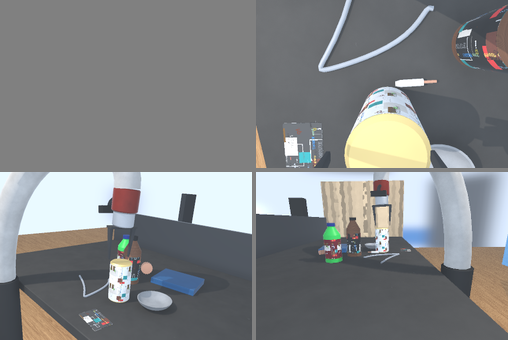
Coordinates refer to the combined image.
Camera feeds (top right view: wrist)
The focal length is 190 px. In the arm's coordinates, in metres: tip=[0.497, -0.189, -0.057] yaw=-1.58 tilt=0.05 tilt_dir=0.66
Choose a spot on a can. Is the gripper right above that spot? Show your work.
Can: pixel (387, 145)
Where the gripper would land: (381, 148)
Offset right in the image ≈ 0.005 m
Offset up in the image ≈ 0.002 m
Image right, in the arm's axes = (cos(yaw), sin(yaw)) = (cos(-1.58), sin(-1.58)) = (-0.009, -1.000)
Image up, in the arm's axes = (-sin(yaw), cos(yaw)) = (1.000, -0.009)
Move = offset right × image right + offset up × image up = 0.005 × (-0.009, -1.000) + 0.002 × (1.000, -0.009) = (0.002, -0.005) m
Target = tip + move = (0.497, -0.189) + (0.002, -0.005) = (0.499, -0.194) m
Length of the move = √(0.002² + (-0.005)²) = 0.005 m
Lined up (within 0.02 m)? 0.005 < 0.02, so yes
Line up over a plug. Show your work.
Plug: pixel (413, 82)
Where the gripper would land: (381, 148)
Offset right in the image ≈ 0.038 m
Offset up in the image ≈ 0.031 m
Image right, in the arm's axes = (cos(yaw), sin(yaw)) = (cos(-1.58), sin(-1.58)) = (-0.009, -1.000)
Image up, in the arm's axes = (-sin(yaw), cos(yaw)) = (1.000, -0.009)
Move = offset right × image right + offset up × image up = 0.038 × (-0.009, -1.000) + 0.031 × (1.000, -0.009) = (0.031, -0.038) m
Target = tip + move = (0.497, -0.189) + (0.031, -0.038) = (0.528, -0.227) m
Length of the move = √(0.031² + (-0.038)²) = 0.049 m
Lined up before moving (within 0.02 m)? 0.049 ≥ 0.02, so no
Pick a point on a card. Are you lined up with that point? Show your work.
Card: pixel (302, 149)
Where the gripper would land: (381, 148)
Offset right in the image ≈ -0.115 m
Offset up in the image ≈ -0.067 m
Image right, in the arm's axes = (cos(yaw), sin(yaw)) = (cos(-1.58), sin(-1.58)) = (-0.009, -1.000)
Image up, in the arm's axes = (-sin(yaw), cos(yaw)) = (1.000, -0.009)
Move = offset right × image right + offset up × image up = -0.115 × (-0.009, -1.000) + (-0.067) × (1.000, -0.009) = (-0.066, 0.116) m
Target = tip + move = (0.497, -0.189) + (-0.066, 0.116) = (0.431, -0.073) m
Length of the move = √((-0.066)² + 0.116²) = 0.133 m
Lined up (within 0.02 m)? 0.133 ≥ 0.02, so no
